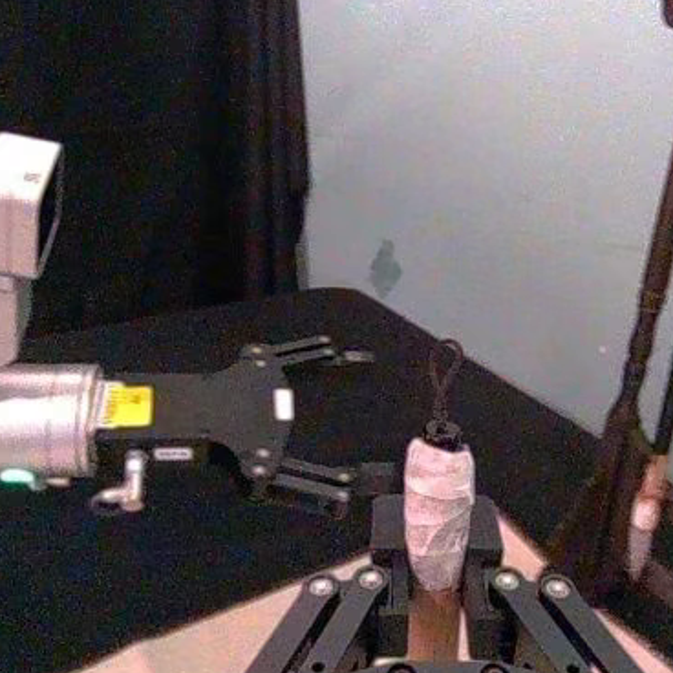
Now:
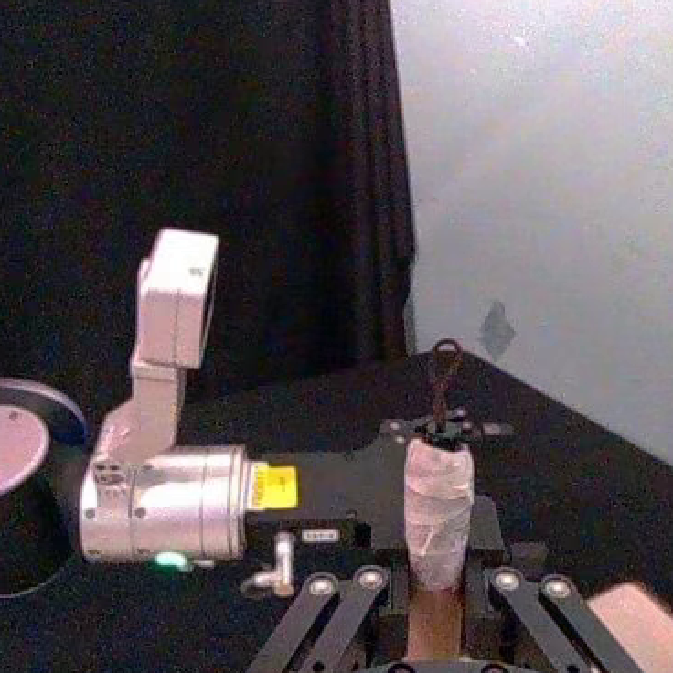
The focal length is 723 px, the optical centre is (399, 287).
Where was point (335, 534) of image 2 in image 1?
[188, 453]
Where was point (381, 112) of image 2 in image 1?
[278, 41]
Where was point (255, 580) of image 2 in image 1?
[102, 496]
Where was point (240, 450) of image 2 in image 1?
[93, 369]
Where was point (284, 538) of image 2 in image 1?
[135, 456]
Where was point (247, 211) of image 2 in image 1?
[133, 134]
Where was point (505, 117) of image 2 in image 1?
[400, 55]
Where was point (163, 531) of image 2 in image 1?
[7, 447]
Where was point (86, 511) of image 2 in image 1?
out of view
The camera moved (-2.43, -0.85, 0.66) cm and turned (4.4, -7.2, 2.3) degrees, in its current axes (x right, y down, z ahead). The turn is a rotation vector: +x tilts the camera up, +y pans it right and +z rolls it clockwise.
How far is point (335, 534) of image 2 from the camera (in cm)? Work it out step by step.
Same point in image 1: (188, 453)
Lens distortion: small
With the camera's turn undone = (188, 453) rotated by (-4.4, 7.2, -2.3) degrees = (288, 514)
Disparity in x = 288 - 335 = -47 px
Pixels from centre = 288 - 399 = -111 px
Depth = (focal length · move right - pixels from centre · move ahead) / disparity = (723 · (-2.43) - (-111) · 0.66) / (-47) = (-1756.89 - (-73.26)) / (-47) = -1683.63 / (-47) = 35.8 cm
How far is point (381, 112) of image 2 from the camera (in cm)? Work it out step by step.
Same point in image 1: (278, 41)
Lens distortion: small
With the camera's turn undone = (278, 41) rotated by (-4.4, 7.2, -2.3) degrees = (363, 107)
Disparity in x = 363 - 381 = -18 px
Pixels from centre = 363 - 399 = -36 px
Depth = (focal length · move right - pixels from centre · move ahead) / disparity = (723 · (-2.43) - (-36) · 0.66) / (-18) = (-1756.89 - (-23.76)) / (-18) = -1733.13 / (-18) = 96.3 cm
